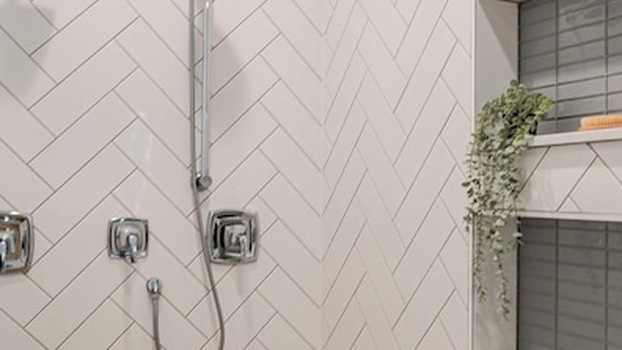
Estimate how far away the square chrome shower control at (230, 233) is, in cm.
239.8
